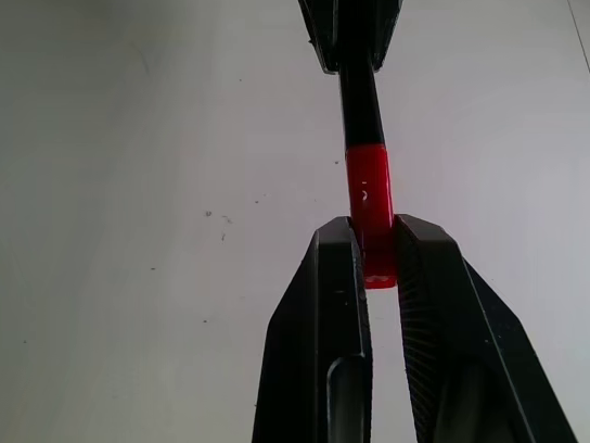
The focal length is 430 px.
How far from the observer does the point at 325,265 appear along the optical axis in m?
0.073

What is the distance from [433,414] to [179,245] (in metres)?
0.150

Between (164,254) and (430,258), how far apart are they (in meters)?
0.145

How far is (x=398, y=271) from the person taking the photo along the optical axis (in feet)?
0.301

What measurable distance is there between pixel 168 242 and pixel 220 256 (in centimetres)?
2.4

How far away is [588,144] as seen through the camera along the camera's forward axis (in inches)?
10.56

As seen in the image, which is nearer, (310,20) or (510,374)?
(510,374)

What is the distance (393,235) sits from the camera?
96mm

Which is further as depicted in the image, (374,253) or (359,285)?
(374,253)

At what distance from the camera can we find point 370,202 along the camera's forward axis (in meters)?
0.098

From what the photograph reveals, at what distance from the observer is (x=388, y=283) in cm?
9.7

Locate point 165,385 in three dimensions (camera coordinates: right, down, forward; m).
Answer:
(-0.052, 0.066, 0.174)

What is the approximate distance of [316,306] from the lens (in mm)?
65

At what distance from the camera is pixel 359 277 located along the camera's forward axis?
7.4cm

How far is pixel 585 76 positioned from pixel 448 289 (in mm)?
309

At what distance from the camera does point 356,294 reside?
67mm

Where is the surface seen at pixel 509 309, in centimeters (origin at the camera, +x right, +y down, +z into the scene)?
(3.4, 1.4, 6.7)

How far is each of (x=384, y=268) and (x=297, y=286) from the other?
2.9 cm

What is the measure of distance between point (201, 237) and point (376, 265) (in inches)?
4.79

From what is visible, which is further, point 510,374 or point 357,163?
point 357,163

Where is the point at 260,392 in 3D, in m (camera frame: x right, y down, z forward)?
(-0.005, 0.024, 0.060)
